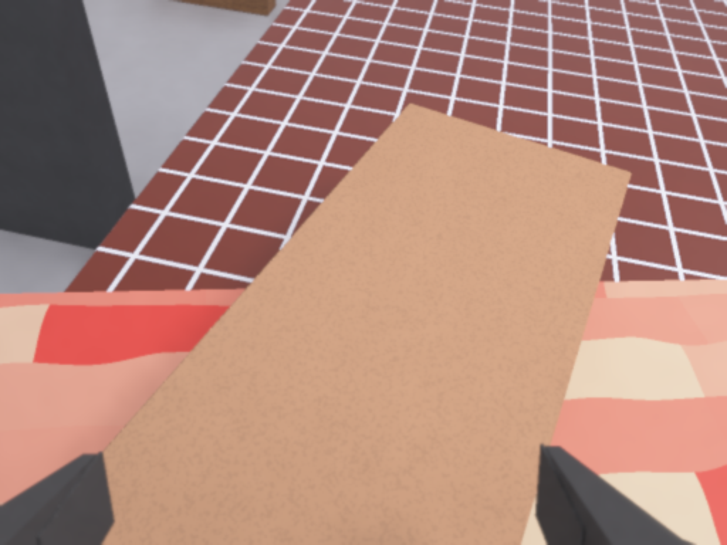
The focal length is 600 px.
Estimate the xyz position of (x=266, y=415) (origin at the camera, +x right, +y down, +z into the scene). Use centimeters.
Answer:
(-2.7, 4.0, 16.9)

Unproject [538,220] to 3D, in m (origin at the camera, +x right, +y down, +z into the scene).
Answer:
(0.069, -0.020, 0.236)

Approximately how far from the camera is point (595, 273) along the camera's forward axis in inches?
8.57

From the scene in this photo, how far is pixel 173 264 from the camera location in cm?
30.0

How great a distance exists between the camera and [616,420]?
0.25m

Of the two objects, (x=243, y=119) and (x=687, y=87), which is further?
(x=687, y=87)

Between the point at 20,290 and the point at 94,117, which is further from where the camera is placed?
the point at 20,290

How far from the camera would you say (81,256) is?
152.4 cm

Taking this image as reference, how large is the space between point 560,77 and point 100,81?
113.0 cm

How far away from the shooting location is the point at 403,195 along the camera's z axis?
24.2 centimetres

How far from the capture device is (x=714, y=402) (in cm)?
26.4

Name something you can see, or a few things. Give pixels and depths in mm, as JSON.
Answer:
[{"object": "box", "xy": [384, 356], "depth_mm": 186}]

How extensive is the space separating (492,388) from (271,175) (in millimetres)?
218

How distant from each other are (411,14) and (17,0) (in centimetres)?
90.4

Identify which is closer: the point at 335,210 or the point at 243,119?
the point at 335,210

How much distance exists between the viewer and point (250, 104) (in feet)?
1.34

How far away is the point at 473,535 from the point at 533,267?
102 mm

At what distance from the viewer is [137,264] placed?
0.30m
